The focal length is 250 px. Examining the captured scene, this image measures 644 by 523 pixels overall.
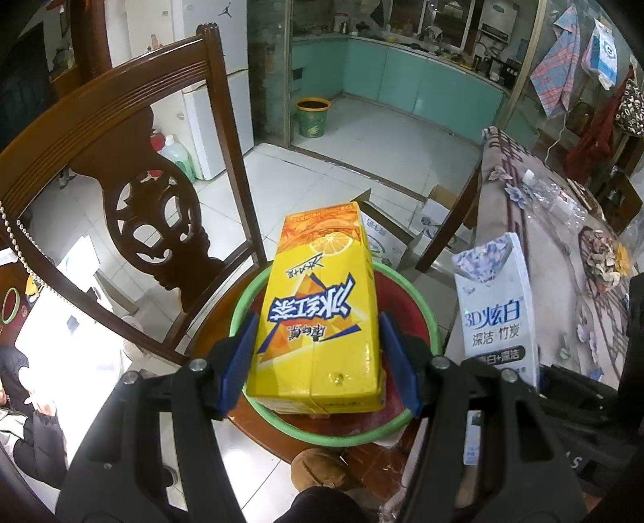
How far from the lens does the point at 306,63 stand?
1592 millimetres

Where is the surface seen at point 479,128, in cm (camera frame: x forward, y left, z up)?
(195.7, -166.5, 129.8)

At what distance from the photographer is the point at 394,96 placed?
2204mm

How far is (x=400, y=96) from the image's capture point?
217.0 centimetres

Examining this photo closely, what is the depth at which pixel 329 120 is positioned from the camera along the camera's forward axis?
2004mm

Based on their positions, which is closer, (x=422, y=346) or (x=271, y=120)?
(x=422, y=346)

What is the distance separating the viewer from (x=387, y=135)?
1920 millimetres

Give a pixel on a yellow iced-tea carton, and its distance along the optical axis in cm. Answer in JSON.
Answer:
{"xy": [318, 306], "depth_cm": 11.6}

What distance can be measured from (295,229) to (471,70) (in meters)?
2.742

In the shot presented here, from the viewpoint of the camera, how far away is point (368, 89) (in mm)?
2287

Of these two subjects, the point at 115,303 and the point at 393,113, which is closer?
the point at 115,303

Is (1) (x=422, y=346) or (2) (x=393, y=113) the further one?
(2) (x=393, y=113)

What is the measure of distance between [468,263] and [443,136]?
2.551 m

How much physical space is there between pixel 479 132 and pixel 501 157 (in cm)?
225.8

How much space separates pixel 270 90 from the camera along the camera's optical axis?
137.4cm

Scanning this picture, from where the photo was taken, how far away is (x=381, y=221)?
1.046 meters

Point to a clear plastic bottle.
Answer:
(552,192)

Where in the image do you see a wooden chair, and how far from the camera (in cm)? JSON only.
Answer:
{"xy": [121, 168], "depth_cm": 24.3}

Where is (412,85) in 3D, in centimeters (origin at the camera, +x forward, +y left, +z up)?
(200.4, -94.5, 172.5)

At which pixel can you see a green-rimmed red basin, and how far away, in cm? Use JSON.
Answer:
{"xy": [427, 318], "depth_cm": 28.2}
